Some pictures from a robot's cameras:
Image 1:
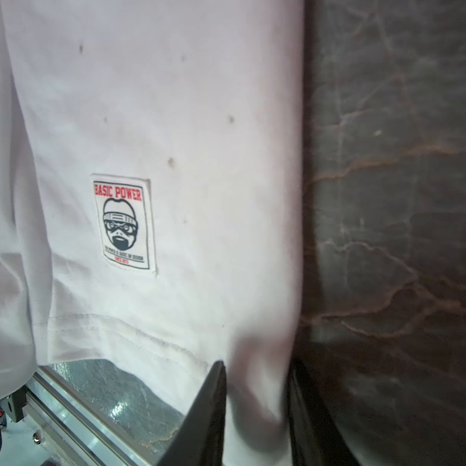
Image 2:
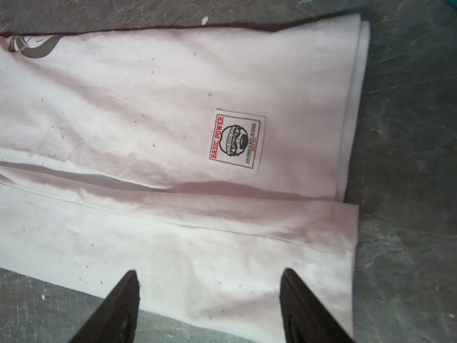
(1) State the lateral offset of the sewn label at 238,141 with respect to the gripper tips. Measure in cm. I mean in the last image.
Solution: right: 2.7 cm
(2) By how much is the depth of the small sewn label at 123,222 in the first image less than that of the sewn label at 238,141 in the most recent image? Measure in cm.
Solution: 7.0 cm
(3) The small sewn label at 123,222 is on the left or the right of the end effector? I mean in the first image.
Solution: left
